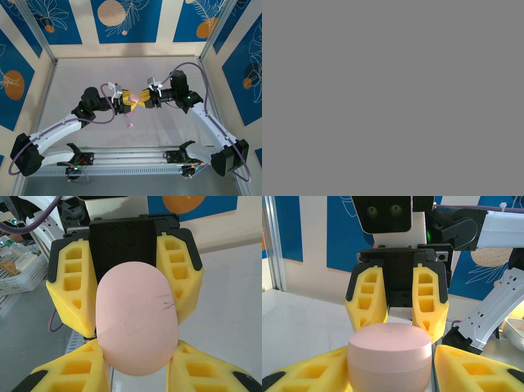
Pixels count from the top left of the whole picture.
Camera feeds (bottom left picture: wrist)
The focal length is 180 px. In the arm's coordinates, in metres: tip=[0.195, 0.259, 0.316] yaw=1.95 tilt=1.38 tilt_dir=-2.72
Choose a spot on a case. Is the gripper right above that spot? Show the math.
Case: pixel (137, 315)
Where the gripper would land: (139, 351)
Error right in the image ≈ 0.003 m
Error up in the image ≈ 0.005 m
Image right, in the arm's axes = (cos(yaw), sin(yaw)) = (cos(1.95), sin(1.95)) = (-0.370, 0.929)
Image up, in the arm's axes = (-sin(yaw), cos(yaw)) = (-0.929, -0.370)
Move = error right × image right + error up × image up = 0.003 × (-0.370, 0.929) + 0.005 × (-0.929, -0.370) = (-0.006, 0.001) m
Target = tip + move = (0.195, 0.259) + (-0.006, 0.001) = (0.189, 0.260) m
Distance to move = √((-0.006)² + 0.001²) = 0.006 m
Lined up (within 0.02 m)? 0.006 < 0.02, so yes
